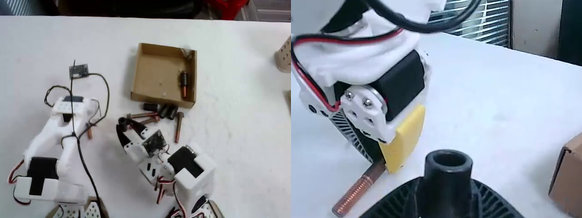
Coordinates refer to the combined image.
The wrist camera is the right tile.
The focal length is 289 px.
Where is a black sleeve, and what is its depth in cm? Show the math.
Pixel: (446, 194)
Opposite edges: (416, 196), (470, 198)
Size in pixels = √((470 − 416)² + (198 − 196)²) = 54 px
True size ≈ 2.3 cm
Depth = focal length × true size ÷ size in pixels = 289 × 2.3 ÷ 54 = 12.3 cm
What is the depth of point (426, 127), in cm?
29.5
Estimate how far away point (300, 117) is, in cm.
30.8
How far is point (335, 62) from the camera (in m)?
0.142
